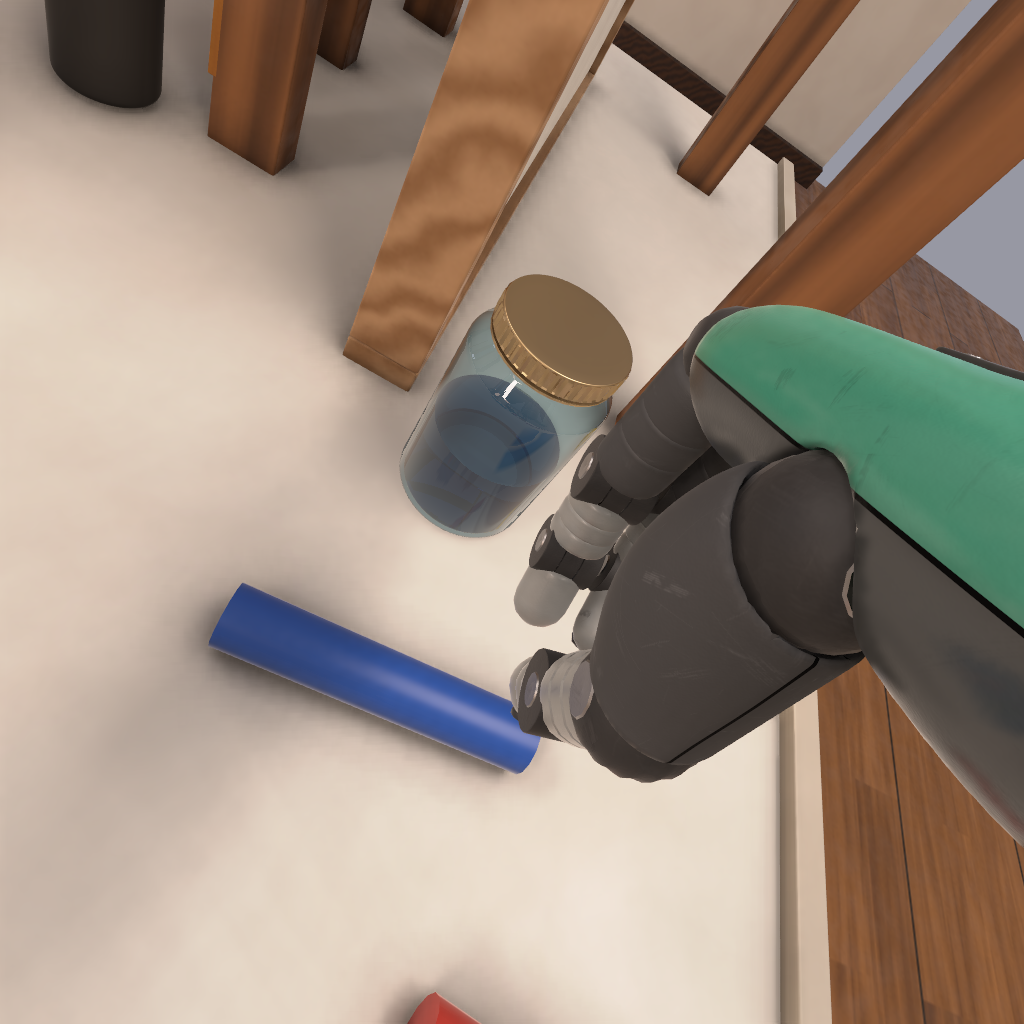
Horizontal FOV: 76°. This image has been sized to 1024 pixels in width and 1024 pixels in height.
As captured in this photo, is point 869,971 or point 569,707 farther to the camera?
point 869,971

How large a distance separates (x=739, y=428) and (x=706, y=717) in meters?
0.051

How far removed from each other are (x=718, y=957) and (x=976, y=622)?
0.407 m

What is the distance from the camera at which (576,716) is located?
0.135 m

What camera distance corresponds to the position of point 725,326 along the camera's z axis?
0.456 ft

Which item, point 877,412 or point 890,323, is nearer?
point 877,412

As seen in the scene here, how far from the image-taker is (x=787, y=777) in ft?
1.519

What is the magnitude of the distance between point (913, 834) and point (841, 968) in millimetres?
435

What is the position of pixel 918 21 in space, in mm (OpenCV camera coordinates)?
(1973, -2380, 3164)

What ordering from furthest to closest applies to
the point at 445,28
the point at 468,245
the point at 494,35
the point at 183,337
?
the point at 445,28 > the point at 183,337 > the point at 468,245 > the point at 494,35

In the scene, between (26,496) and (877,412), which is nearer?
(877,412)

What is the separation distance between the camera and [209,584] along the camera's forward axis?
14.16 inches

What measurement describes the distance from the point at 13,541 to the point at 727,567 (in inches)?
14.38

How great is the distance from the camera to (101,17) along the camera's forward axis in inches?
18.07

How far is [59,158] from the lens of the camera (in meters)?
0.463

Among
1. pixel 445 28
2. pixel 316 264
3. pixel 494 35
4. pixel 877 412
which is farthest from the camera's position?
pixel 445 28

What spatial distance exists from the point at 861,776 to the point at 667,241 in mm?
1416

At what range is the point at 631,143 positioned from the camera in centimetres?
94.0

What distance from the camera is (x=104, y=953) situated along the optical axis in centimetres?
26.6

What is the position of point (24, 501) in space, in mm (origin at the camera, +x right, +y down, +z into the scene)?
(-254, -5, 339)

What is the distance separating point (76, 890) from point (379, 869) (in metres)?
0.129

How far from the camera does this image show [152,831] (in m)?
0.293

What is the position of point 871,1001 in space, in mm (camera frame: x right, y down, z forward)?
(715, 974, 1297)
